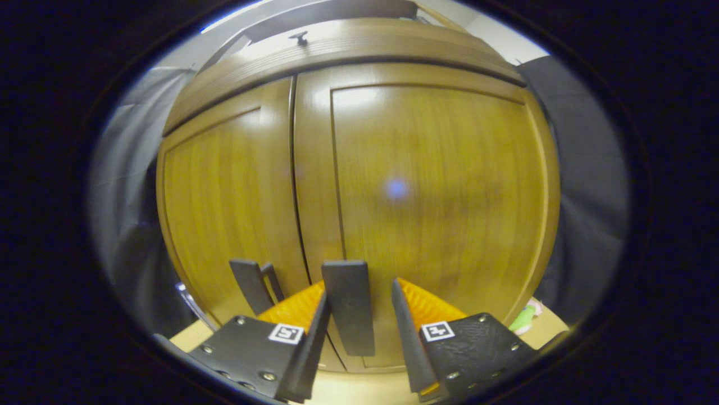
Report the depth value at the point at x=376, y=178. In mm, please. Approximately 128 mm.
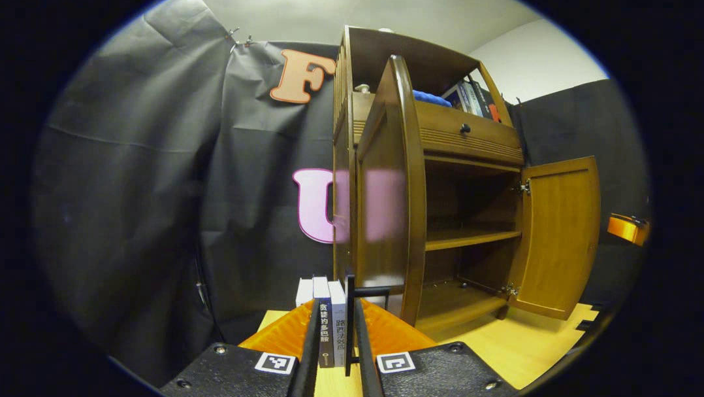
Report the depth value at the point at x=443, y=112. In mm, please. Approximately 432 mm.
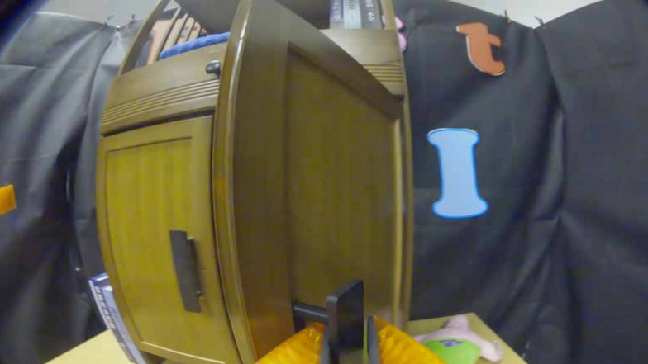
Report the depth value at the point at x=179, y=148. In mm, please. Approximately 365 mm.
